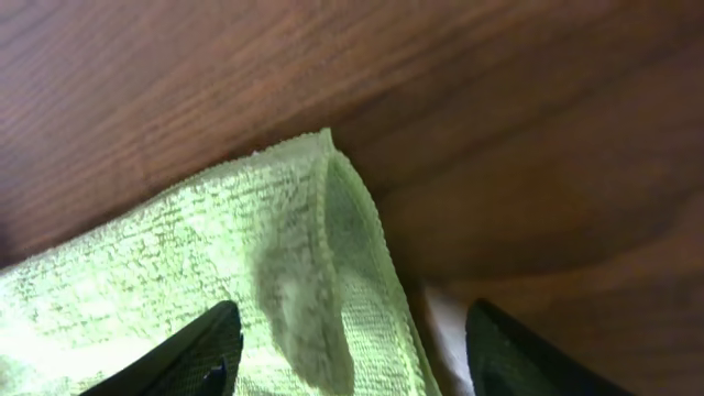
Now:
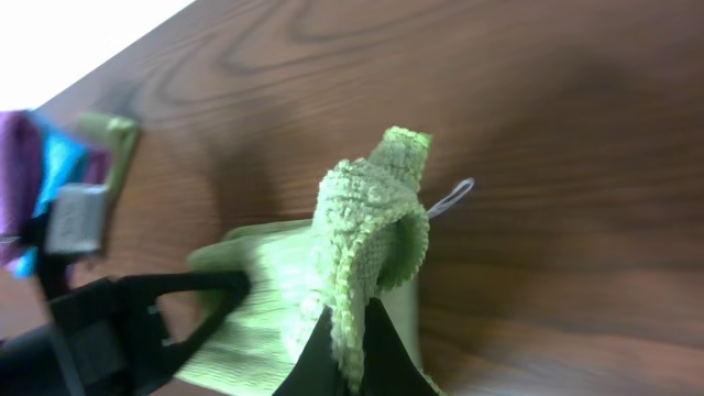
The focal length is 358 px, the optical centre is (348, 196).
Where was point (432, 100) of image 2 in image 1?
[112, 76]
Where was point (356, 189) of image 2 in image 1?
moved
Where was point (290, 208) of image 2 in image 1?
[22, 245]
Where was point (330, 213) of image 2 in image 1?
moved
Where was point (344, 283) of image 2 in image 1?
moved
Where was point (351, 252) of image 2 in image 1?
moved
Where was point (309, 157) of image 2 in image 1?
[24, 178]
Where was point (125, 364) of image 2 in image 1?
out of view
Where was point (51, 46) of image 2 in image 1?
out of view
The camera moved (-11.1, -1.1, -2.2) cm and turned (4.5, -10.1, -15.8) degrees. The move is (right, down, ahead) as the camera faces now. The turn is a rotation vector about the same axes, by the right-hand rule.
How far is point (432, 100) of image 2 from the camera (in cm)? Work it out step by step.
In image 1: (112, 76)
Lens distortion: small
Without the rotation = (112, 76) rotated by (-4.5, 10.1, 15.8) degrees = (230, 70)
Disparity in x = 230 − 432 = -202 px
Pixels from centre = 230 − 348 = -118 px
Depth = (focal length × move right − pixels from centre × move ahead) ÷ disparity = (358 × (-11.1) − (-118) × (-2.2)) ÷ (-202) = (-3973.8 − 259.6) ÷ (-202) = -4233.4 ÷ (-202) = 21.0 cm
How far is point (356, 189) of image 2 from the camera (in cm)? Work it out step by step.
In image 1: it moved, so can't triangulate
Depth by eye ≈ 10.0 cm
